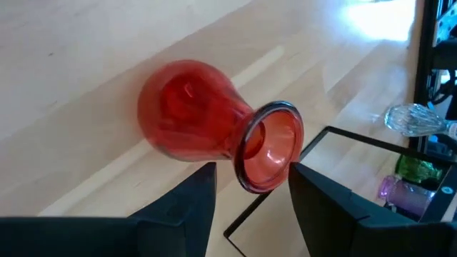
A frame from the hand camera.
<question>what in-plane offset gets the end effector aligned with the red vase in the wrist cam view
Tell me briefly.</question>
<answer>Just 27 millimeters left and 15 millimeters up.</answer>
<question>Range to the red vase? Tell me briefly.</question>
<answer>About 129 millimeters from the camera.</answer>
